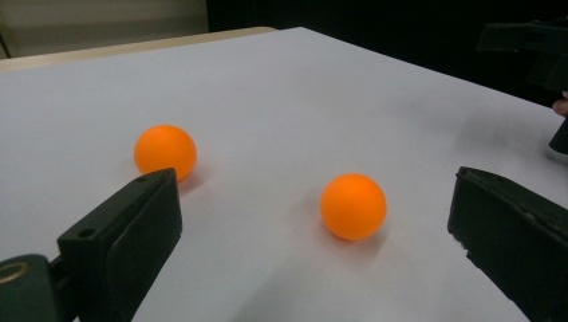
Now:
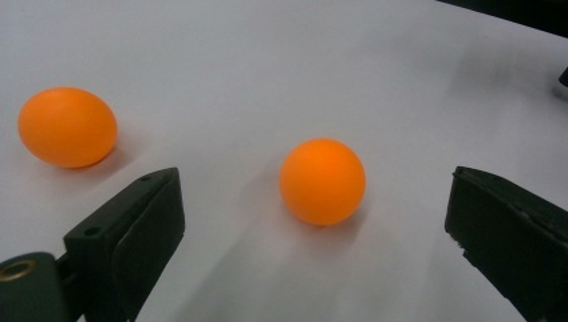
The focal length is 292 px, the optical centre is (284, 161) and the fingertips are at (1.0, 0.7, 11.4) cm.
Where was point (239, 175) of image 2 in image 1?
[285, 200]
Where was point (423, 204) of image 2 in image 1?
[433, 233]
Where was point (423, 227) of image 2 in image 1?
[433, 250]
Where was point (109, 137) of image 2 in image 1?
[190, 163]
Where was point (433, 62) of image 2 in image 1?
[441, 123]
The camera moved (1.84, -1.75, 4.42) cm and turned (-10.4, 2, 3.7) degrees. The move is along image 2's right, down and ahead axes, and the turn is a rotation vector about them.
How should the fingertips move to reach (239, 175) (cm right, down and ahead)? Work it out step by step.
In image 1: (285, 200)
Lens distortion: small
Without the rotation = (285, 200) rotated by (10.4, -2, -3.7) degrees = (276, 147)
Disparity in x = 276 - 239 = 37 px
Pixels from centre = 276 - 284 = -8 px
Depth = (focal length * move right - pixels from centre * move ahead) / disparity = (292 * 1.84 - (-8) * 4.42) / 37 = (537.28 - (-35.36)) / 37 = 572.64 / 37 = 15.5 cm
Right of the camera = (x - centre x) * depth / focal length = (239 - 284) * 15.5 / 292 = -2.4 cm
Down from the camera = (y - centre y) * depth / focal length = (175 - 161) * 15.5 / 292 = 0.7 cm
From the fingertips = (right, down, depth) - fingertips = (-2.4, 0.7, 15.5) - (1.0, 0.7, 11.4) = (-3.4, 0.0, 4.1) cm
Would closing now pinch that exact spot? no
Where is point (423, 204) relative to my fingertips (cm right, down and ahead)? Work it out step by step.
In image 1: (433, 233)
Lens distortion: small
Without the rotation = (433, 233) rotated by (10.4, -2, -3.7) degrees = (419, 169)
Disparity in y = 169 - 204 = -35 px
Pixels from centre = 169 - 161 = 8 px
Depth = (focal length * move down - pixels from centre * move ahead) / disparity = (292 * (-1.75) - 8 * 4.42) / (-35) = (-511 - 35.36) / (-35) = -546.36 / (-35) = 15.6 cm
Right of the camera = (x - centre x) * depth / focal length = (423 - 284) * 15.6 / 292 = 7.4 cm
Down from the camera = (y - centre y) * depth / focal length = (204 - 161) * 15.6 / 292 = 2.3 cm
From the fingertips = (right, down, depth) - fingertips = (7.4, 2.3, 15.6) - (1.0, 0.7, 11.4) = (6.4, 1.6, 4.2) cm
Would closing now pinch that exact spot? no
